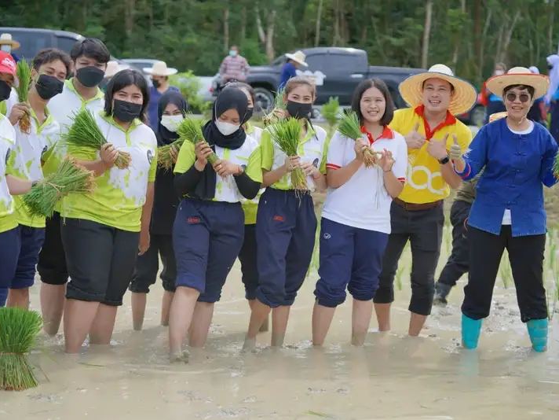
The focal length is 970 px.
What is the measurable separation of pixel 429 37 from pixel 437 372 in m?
28.5

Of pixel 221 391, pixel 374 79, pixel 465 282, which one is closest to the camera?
pixel 221 391

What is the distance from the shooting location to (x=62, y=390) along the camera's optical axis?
502 centimetres

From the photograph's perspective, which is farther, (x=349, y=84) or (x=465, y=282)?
(x=349, y=84)

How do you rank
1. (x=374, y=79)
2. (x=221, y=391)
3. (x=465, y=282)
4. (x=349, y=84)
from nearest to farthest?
(x=221, y=391) < (x=374, y=79) < (x=465, y=282) < (x=349, y=84)

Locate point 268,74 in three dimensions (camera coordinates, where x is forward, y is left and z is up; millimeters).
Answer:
(21266, 232, 2969)

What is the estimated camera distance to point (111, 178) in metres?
5.64

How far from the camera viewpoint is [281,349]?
6.14 meters

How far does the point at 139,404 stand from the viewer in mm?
4858

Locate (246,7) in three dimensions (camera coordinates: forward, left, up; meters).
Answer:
(31.52, 1.08, 6.57)

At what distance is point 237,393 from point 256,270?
140cm

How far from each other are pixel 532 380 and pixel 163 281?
101 inches

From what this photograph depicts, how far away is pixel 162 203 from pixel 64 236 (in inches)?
36.0

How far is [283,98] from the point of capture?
246 inches

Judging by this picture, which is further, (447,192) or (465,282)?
(465,282)

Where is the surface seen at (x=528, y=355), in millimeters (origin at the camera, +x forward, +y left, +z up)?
(6190, -1592, -925)

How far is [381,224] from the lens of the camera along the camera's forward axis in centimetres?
604

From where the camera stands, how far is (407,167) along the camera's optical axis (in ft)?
20.4

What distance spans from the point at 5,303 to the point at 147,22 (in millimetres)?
28768

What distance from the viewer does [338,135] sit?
6026 millimetres

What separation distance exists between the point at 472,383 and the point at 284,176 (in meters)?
1.65

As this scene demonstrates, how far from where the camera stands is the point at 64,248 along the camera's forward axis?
18.8 feet

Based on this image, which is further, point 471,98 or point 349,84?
point 349,84
